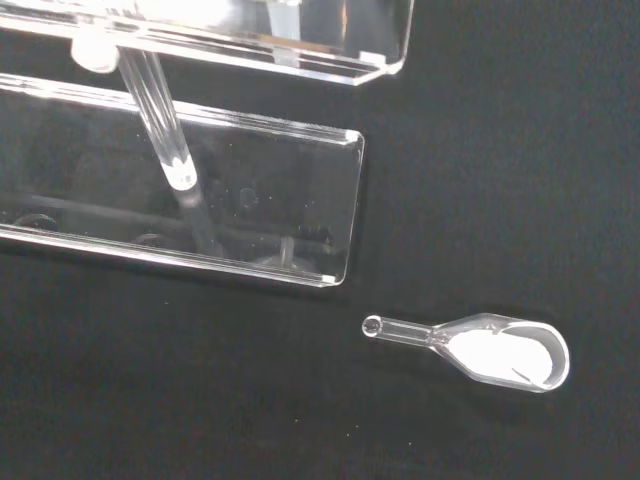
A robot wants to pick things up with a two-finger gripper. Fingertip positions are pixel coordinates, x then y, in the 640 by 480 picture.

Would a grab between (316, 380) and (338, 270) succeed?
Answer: No

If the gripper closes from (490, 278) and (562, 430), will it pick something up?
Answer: Yes

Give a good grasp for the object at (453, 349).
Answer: [[484, 395], [492, 305]]

